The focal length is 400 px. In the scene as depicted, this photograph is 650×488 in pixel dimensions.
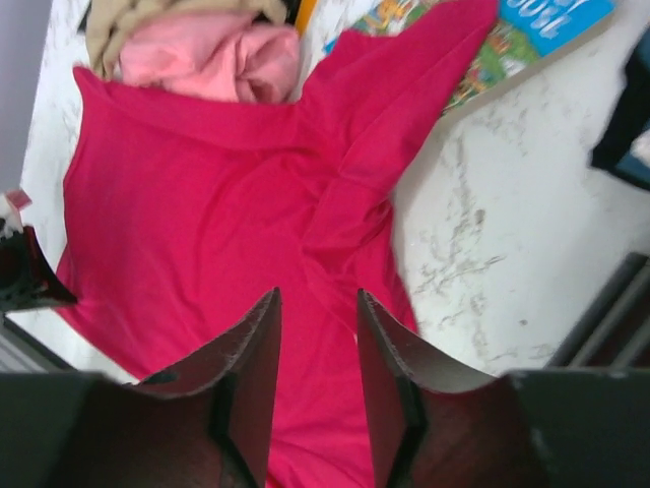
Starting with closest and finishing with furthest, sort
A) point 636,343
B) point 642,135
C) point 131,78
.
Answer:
point 636,343, point 642,135, point 131,78

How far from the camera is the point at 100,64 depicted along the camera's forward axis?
462 millimetres

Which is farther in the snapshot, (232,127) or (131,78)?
(131,78)

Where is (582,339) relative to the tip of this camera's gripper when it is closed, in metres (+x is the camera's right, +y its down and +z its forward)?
(0.181, 0.044, 0.123)

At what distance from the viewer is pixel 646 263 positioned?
248 millimetres

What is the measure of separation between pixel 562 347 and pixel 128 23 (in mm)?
494

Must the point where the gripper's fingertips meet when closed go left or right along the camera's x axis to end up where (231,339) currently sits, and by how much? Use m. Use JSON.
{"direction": "left", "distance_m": 0.021}

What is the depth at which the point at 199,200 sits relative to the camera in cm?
47.8

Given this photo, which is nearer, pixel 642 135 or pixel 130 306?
pixel 642 135

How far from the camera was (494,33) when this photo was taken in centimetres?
31.7

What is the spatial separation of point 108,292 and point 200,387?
56.2 centimetres

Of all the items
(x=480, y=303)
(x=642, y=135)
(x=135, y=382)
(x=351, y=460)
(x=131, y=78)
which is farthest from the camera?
(x=135, y=382)

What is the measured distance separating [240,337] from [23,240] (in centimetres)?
53.3

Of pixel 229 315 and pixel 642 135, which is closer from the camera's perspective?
pixel 642 135

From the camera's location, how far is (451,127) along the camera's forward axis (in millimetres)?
355

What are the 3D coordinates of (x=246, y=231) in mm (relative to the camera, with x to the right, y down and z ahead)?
(-87, -16, 449)

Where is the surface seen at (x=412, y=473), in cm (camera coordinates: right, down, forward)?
(1.6, 4.0, 6.9)

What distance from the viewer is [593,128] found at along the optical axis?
309 millimetres

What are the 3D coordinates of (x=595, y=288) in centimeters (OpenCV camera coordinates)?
(21.5, 3.4, 31.0)

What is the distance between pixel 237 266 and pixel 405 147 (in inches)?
9.23

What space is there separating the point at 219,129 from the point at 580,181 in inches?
13.44

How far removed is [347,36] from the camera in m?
0.37

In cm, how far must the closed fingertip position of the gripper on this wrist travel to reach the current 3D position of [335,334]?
26.1

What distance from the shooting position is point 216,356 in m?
0.09

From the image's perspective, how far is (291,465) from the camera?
423 mm

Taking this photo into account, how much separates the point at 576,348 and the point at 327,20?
37.3 centimetres

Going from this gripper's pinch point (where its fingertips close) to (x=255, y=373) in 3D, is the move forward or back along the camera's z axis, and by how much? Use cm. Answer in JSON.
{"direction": "back", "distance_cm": 5.5}
